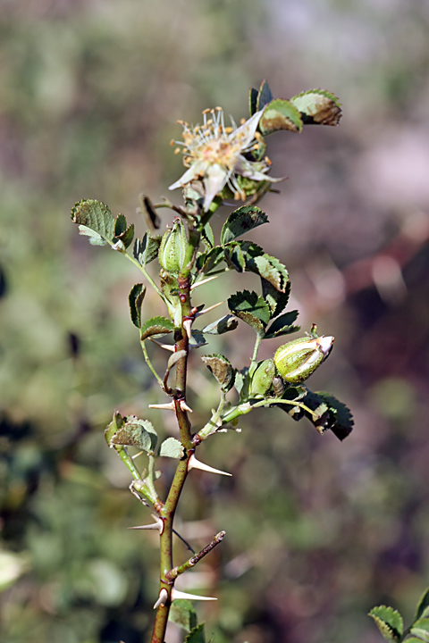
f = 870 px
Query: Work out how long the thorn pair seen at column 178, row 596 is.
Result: 14 mm
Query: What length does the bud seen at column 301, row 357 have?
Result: 15 mm
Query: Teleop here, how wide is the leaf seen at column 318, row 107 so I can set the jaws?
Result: 8 mm
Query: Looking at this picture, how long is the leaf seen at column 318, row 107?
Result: 12 mm
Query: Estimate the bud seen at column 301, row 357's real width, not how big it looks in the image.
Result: 9 mm
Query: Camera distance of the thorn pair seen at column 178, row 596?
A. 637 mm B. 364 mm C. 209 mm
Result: C
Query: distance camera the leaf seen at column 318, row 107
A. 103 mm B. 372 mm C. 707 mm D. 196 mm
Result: D
